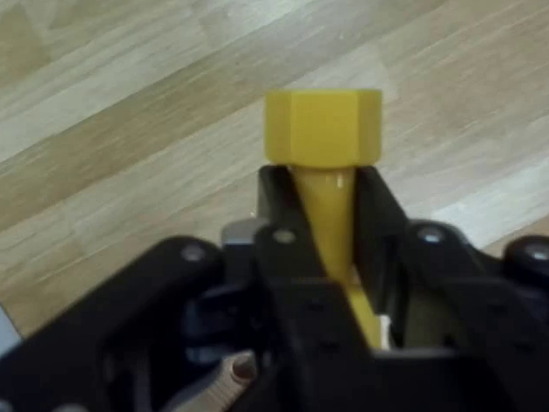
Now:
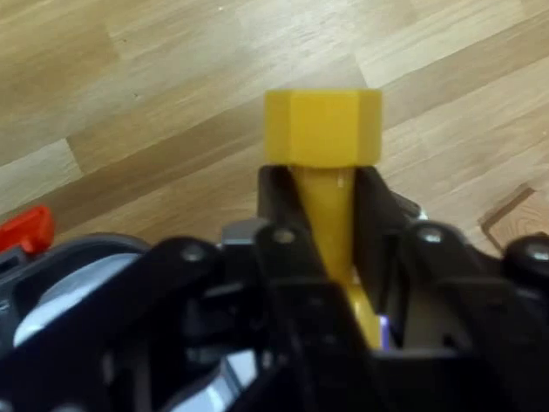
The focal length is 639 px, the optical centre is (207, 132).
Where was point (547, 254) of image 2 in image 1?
on the gripper
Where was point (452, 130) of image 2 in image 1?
[121, 214]
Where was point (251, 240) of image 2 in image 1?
on the gripper
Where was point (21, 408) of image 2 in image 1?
on the gripper
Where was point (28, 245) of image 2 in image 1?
out of view
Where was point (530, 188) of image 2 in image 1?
hidden
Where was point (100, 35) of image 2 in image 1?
out of view
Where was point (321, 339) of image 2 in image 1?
on the gripper
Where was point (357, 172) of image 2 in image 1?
on the gripper
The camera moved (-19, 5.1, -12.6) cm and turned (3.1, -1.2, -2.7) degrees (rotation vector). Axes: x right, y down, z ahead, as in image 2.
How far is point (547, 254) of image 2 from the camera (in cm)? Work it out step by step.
Match in image 1: it moves with the camera, so can't triangulate
Depth by eye ≈ 11.9 cm
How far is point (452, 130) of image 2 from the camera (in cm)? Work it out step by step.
Match in image 1: (121, 214)
Lens distortion: small
Without the rotation = (121, 214) rotated by (-3.1, 1.2, 2.7) degrees = (129, 245)
Shift in x = 129 − 452 = -323 px
Pixels from centre = 129 − 207 = -78 px
Depth = (focal length × move right − pixels from centre × move ahead) / shift = (639 × (-19) − (-78) × (-12.6)) / (-323) = (-12141 − 982.8) / (-323) = -13123.8 / (-323) = 40.6 cm
